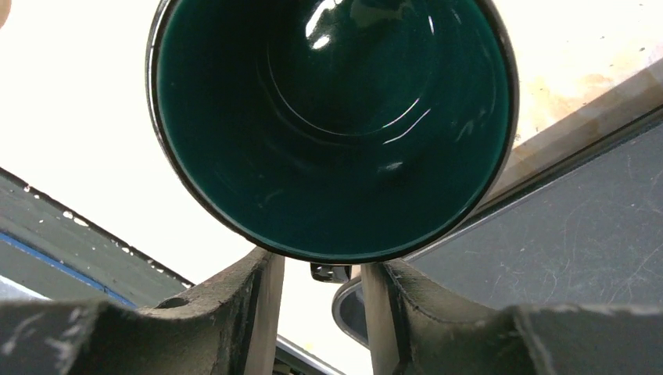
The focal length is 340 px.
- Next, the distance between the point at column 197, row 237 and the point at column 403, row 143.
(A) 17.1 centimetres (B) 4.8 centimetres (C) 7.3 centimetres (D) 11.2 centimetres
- A
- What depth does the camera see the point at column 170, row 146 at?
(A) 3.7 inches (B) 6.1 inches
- A
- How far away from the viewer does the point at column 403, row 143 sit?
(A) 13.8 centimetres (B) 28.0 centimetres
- A
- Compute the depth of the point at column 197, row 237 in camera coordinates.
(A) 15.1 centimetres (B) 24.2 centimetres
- B
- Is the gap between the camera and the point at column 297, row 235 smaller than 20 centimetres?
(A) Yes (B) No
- A
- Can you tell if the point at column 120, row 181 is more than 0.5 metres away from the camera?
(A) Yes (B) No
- B
